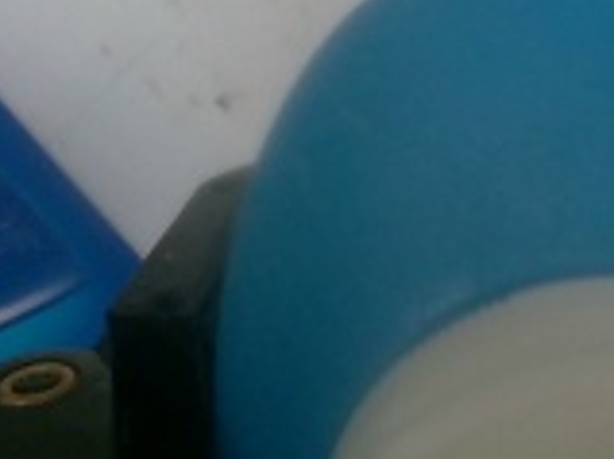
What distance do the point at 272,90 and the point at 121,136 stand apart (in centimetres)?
7.4

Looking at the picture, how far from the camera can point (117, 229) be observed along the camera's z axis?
40.8 centimetres

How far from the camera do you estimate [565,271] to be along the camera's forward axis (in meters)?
0.075

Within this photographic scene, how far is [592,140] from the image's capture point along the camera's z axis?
3.11 inches

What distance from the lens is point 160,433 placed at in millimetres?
94

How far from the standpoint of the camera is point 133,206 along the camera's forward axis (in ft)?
1.327

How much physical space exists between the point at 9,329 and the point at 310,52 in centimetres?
16.3

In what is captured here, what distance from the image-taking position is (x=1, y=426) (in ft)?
0.261

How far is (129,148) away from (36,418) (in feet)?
1.073

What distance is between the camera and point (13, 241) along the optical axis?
1.132 feet

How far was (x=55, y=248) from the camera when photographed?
361 millimetres

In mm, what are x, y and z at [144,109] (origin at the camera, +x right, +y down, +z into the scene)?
(-72, -55, 391)

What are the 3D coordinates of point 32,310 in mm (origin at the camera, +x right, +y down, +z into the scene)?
(-99, 29, 327)

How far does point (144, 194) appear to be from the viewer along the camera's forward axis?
0.402 metres

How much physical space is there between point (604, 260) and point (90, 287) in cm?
31.1

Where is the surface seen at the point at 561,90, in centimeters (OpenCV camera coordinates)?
(2.6, -1.4, 8.2)
